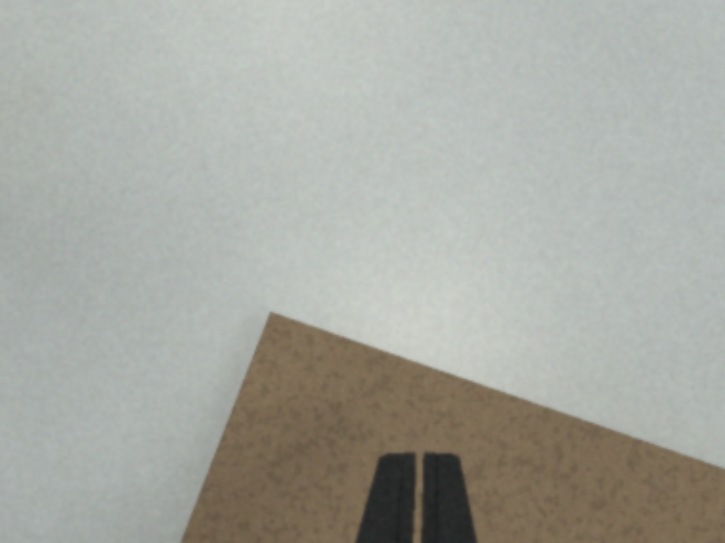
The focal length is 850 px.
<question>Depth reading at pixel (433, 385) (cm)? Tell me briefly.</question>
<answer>Roughly 17.8 centimeters from the viewpoint.</answer>
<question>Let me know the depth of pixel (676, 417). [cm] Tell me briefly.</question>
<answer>Maybe 19.0 centimeters.</answer>
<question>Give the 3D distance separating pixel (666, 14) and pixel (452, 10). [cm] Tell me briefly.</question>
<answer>That's roughly 5.5 centimeters.</answer>
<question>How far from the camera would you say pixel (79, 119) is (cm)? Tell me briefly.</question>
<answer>I'd say 23.9 centimeters.</answer>
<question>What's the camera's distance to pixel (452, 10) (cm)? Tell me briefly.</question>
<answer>Pixel (452, 10) sits about 22.5 centimeters away.</answer>
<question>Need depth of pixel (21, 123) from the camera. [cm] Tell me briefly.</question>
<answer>24.2 centimeters, roughly.</answer>
